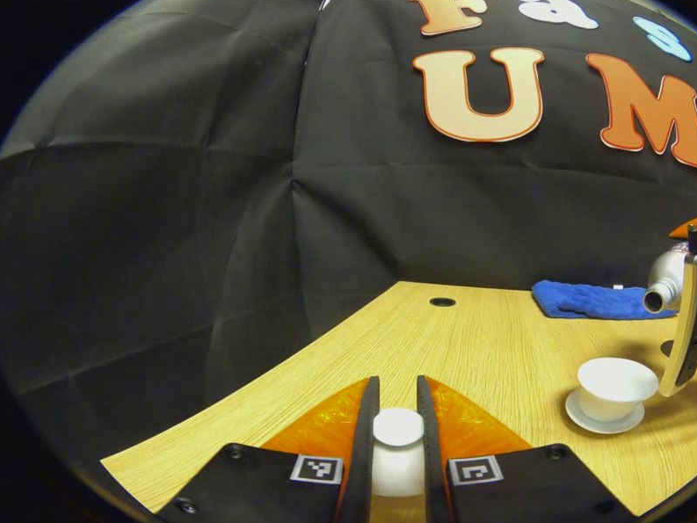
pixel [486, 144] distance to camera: 55 centimetres
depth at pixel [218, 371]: 52 centimetres
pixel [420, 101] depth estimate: 59 centimetres
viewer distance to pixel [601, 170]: 42 centimetres
